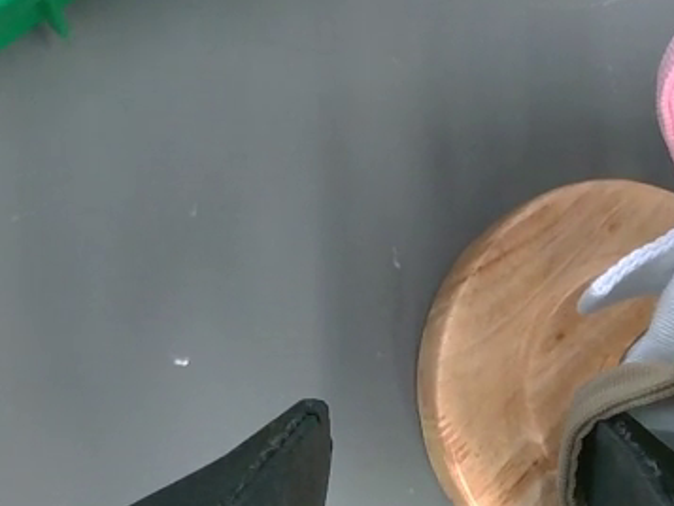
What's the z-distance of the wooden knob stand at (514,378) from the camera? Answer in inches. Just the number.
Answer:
9.7
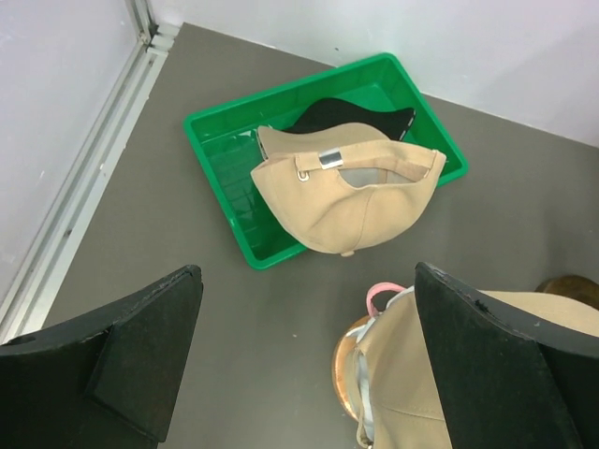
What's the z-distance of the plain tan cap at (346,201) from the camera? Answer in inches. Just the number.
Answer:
14.3
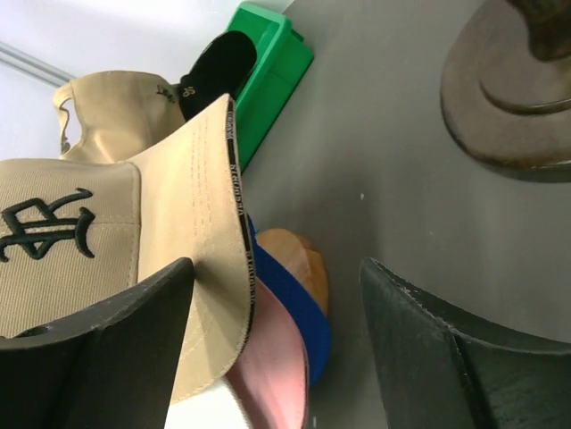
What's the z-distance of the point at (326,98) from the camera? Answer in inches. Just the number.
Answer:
15.8
